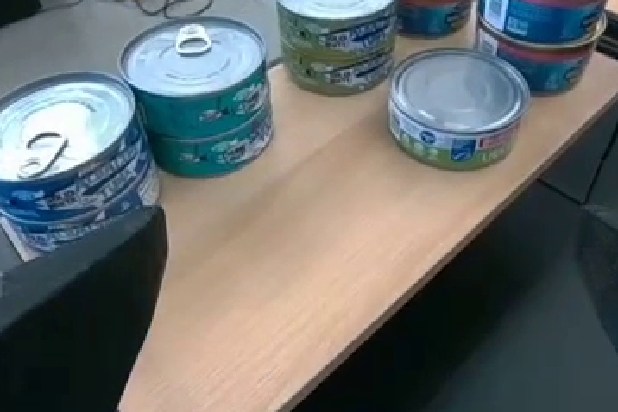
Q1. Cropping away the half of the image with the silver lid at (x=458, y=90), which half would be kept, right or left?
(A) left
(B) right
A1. (A) left

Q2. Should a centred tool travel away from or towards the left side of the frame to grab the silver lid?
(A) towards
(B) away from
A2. (B) away from

